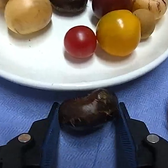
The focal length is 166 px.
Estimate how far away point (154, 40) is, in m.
0.155
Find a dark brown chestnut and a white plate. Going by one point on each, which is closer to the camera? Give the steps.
Dark brown chestnut: at (88, 114), depth ≈ 9.1 cm
White plate: at (23, 67), depth ≈ 12.4 cm
Depths: 9.1 < 12.4
Closer: dark brown chestnut
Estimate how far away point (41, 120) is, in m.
0.094
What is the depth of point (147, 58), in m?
0.131
